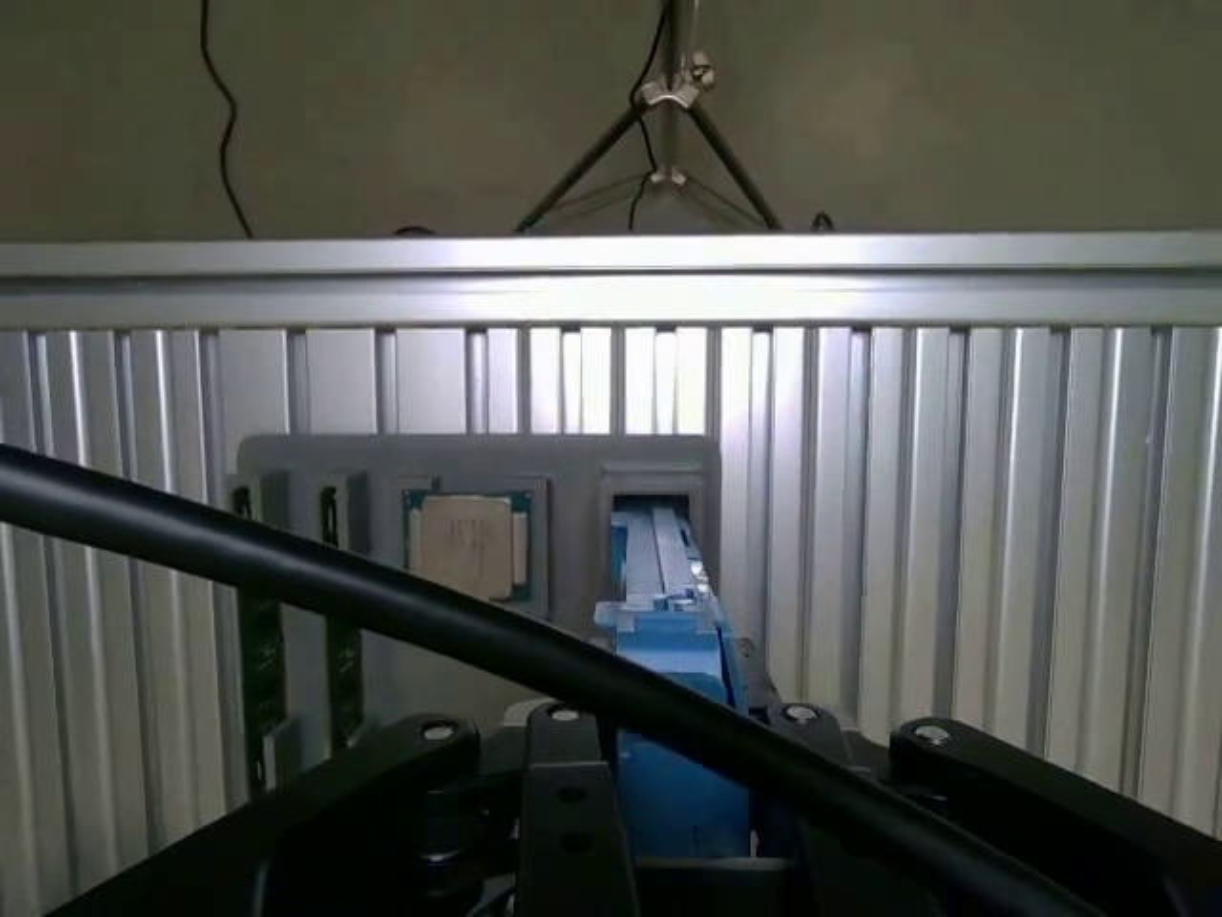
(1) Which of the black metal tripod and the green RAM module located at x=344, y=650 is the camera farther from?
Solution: the black metal tripod
